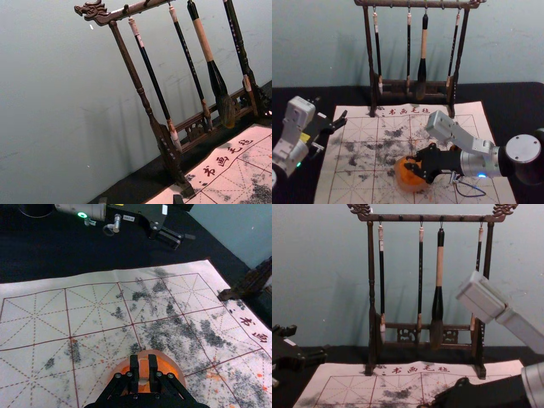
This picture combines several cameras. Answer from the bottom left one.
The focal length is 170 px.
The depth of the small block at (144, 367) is 0.146 m.
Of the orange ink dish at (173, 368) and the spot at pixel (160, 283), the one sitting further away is the spot at pixel (160, 283).
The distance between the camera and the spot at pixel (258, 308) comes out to 0.346 m.
